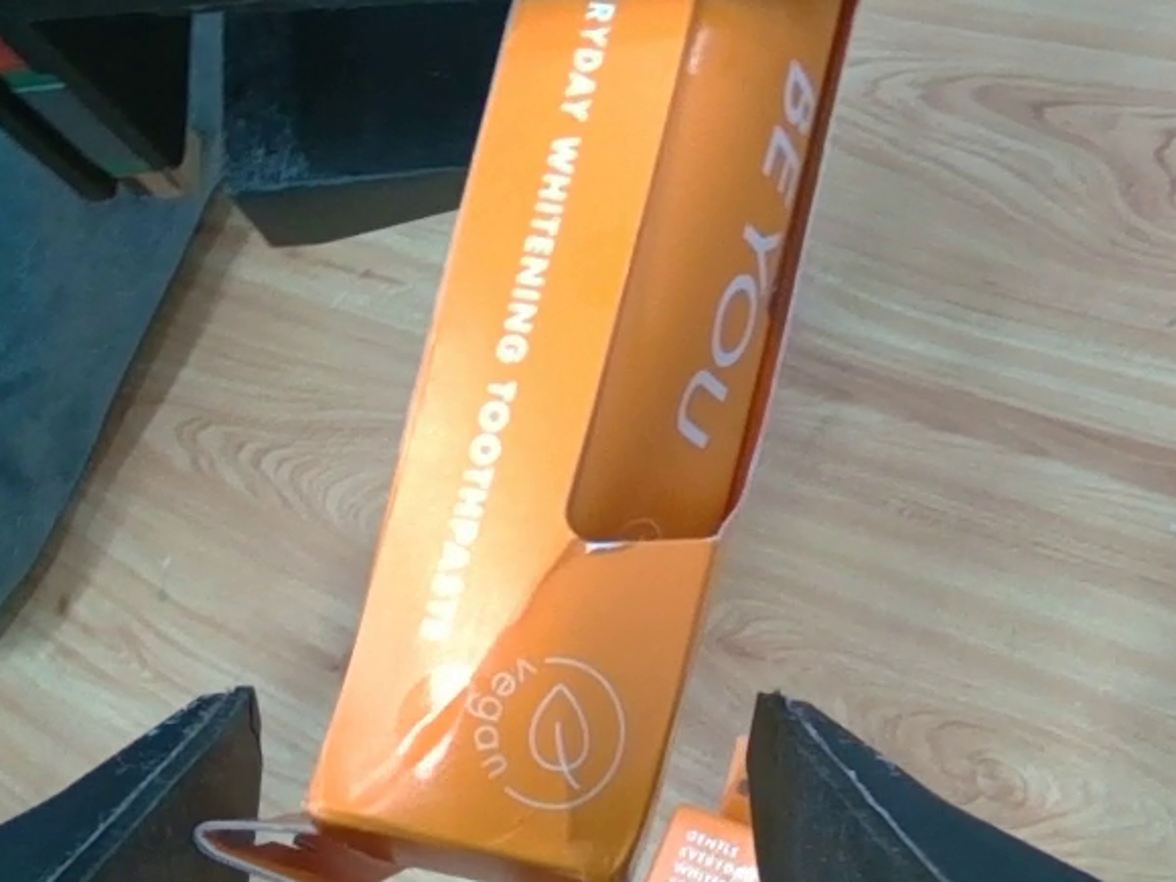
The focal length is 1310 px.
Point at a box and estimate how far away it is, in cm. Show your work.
Location: (651, 138)
Edge pixels: (417, 386), (733, 507)
Size in the image = √((733 − 417)² + (507 − 386)²) = 338 px
Real size ≈ 3.3 cm
Distance = focal length × real size ÷ size in the image = 1310 × 3.3 ÷ 338 = 12.8 cm
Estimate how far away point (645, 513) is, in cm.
12.4
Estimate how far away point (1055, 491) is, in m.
0.371
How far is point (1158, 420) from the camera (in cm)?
36.8
